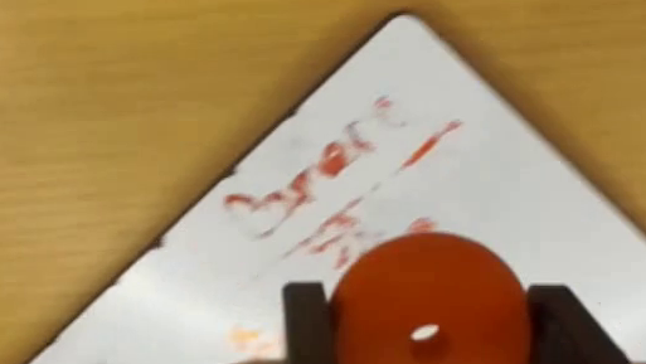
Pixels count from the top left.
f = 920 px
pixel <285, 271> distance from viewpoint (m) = 0.291
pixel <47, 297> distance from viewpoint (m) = 0.304
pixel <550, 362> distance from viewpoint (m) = 0.156
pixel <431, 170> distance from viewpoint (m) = 0.274
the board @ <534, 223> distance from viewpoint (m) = 0.283
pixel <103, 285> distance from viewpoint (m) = 0.302
